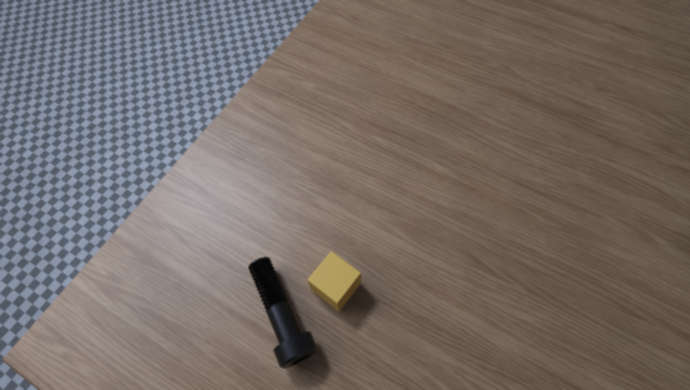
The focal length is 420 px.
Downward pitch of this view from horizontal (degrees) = 63
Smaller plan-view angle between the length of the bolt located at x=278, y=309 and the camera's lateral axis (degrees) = 63
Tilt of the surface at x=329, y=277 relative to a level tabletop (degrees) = 0
